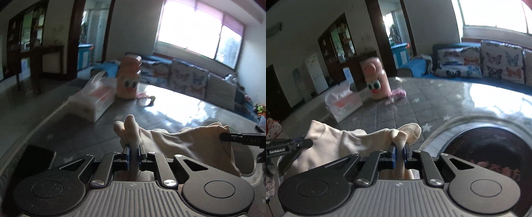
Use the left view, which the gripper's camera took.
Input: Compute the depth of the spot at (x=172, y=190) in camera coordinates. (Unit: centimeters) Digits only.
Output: 5.6
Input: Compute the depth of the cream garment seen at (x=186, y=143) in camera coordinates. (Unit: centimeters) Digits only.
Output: 24.8
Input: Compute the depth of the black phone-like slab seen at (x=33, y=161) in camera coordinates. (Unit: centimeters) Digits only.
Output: 16.1
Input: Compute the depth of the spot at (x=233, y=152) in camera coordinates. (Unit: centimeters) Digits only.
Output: 29.7
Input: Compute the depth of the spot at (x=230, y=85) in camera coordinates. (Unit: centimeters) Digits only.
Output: 155.7
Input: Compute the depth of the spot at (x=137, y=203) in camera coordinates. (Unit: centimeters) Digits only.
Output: 4.8
